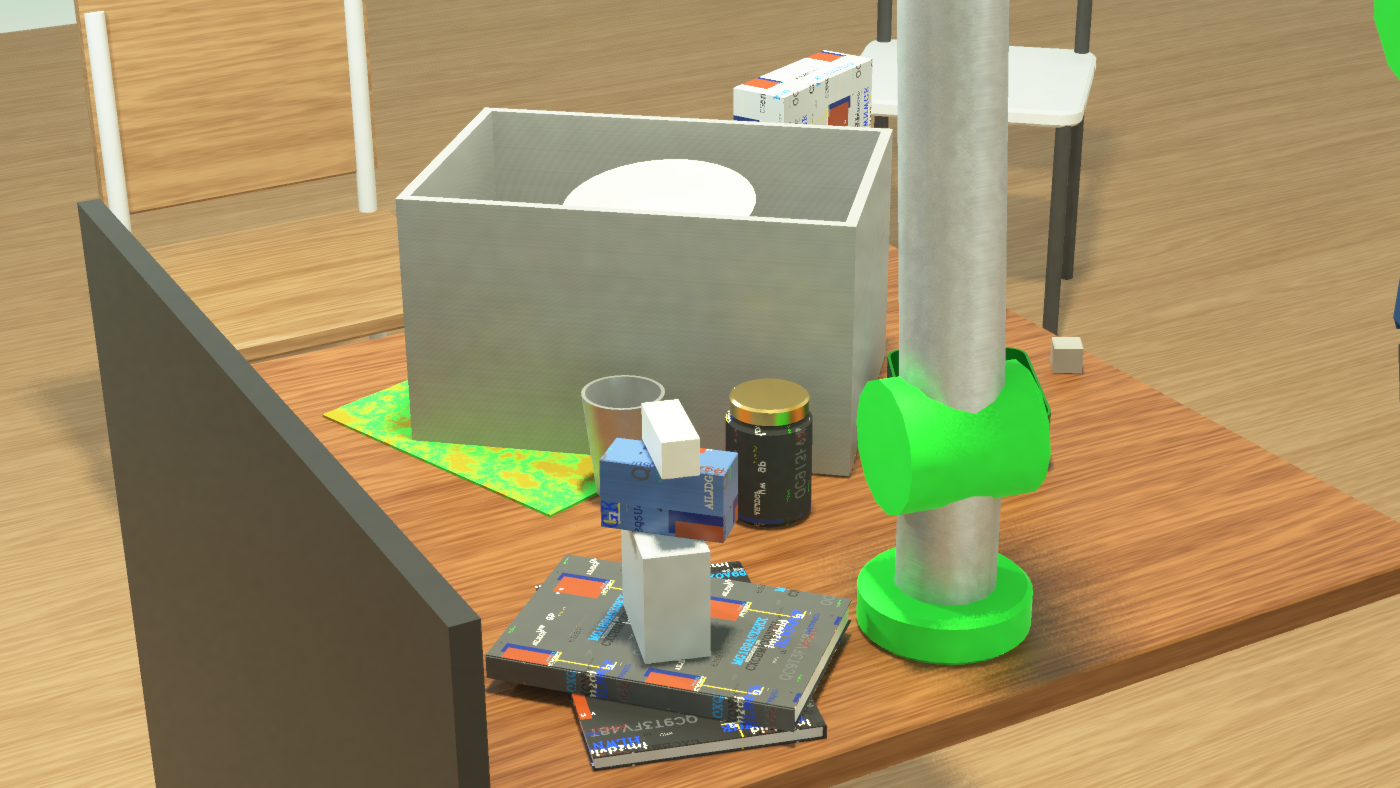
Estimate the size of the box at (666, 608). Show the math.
Real span ≈ 8.8 cm
Opposite edges: (665, 536), (668, 661)
Apparent span = √((668 - 665)² + (661 - 536)²) = 125 px
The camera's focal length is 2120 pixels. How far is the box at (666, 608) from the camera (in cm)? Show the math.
Depth = focal length · real span / apparent span = 2120 · 8.8 / 125 = 149.2 cm
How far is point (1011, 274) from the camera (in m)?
4.251
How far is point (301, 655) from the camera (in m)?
1.504
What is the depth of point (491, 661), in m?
1.462
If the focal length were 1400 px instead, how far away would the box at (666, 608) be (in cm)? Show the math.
Depth = focal length · real span / apparent span = 1400 · 8.8 / 125 = 98.6 cm
